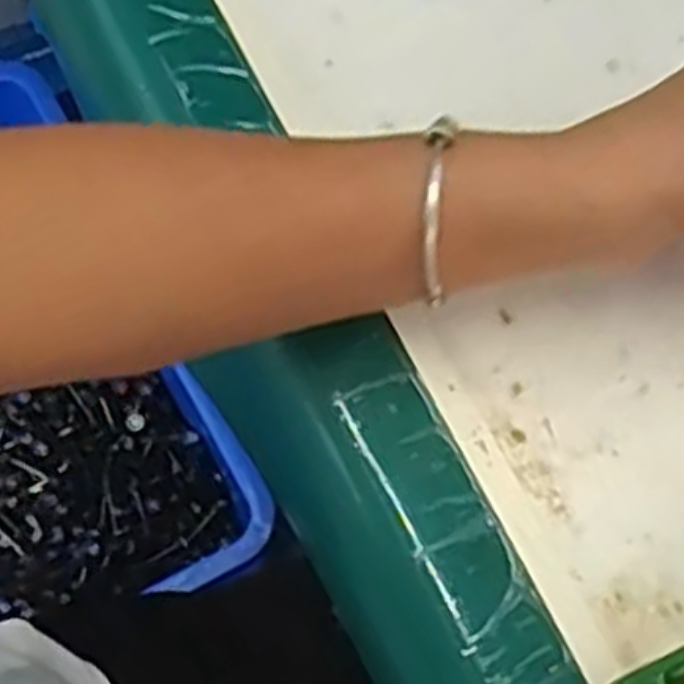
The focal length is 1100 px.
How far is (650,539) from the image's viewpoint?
0.372 metres

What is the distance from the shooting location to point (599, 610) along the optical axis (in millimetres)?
363

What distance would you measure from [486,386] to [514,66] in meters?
0.137

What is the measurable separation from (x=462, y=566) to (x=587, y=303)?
109 millimetres

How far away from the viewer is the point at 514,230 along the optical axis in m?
0.340

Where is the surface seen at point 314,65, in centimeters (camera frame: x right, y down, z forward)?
(-1.0, -10.7, 43.9)

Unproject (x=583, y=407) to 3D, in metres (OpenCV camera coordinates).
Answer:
(0.087, 0.024, 0.389)

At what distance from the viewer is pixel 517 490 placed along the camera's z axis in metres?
0.379

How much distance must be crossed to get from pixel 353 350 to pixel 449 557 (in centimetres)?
8.0

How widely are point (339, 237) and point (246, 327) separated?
1.71 inches

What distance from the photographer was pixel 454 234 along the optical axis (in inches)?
13.29

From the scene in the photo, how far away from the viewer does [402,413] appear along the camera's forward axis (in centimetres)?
38.8

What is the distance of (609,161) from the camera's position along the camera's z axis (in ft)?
1.115

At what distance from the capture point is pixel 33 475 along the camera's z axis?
0.980 meters

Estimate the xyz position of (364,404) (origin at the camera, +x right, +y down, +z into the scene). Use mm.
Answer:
(8, 22, 388)

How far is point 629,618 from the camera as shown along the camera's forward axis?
36.2cm
